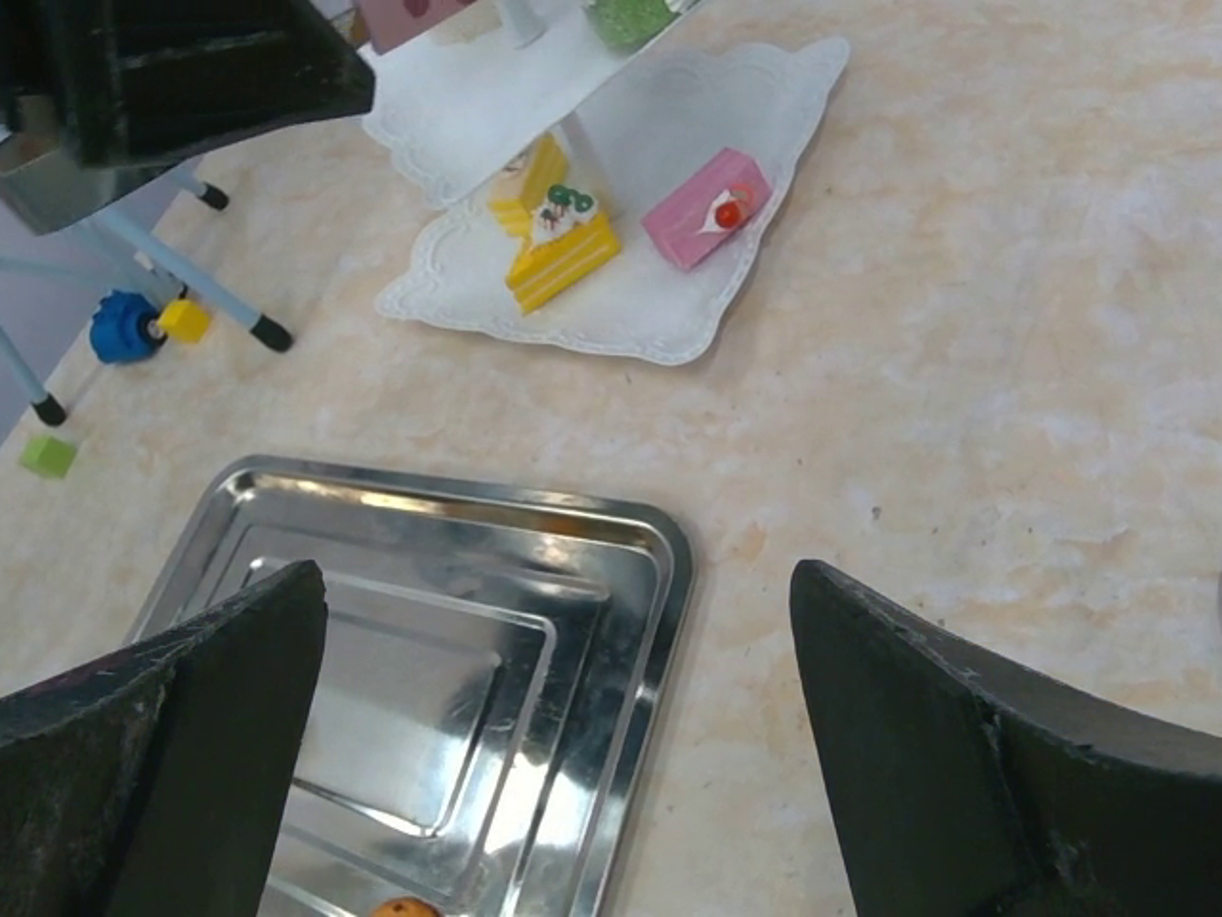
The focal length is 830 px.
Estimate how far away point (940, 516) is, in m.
0.350
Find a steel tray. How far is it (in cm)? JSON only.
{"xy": [508, 591], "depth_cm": 42.1}
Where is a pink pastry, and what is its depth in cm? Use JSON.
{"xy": [722, 195], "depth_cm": 44.8}
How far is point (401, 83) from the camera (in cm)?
44.8
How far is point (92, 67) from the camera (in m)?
0.170
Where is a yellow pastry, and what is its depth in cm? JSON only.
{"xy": [569, 243], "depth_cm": 48.8}
